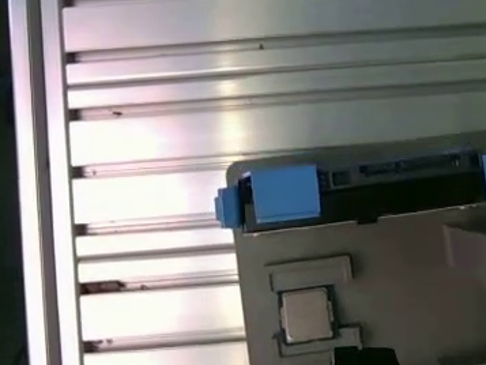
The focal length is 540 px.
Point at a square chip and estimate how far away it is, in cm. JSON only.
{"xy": [305, 313], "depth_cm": 35.4}
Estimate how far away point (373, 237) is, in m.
0.366
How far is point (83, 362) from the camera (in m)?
0.368
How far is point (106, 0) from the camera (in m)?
0.380
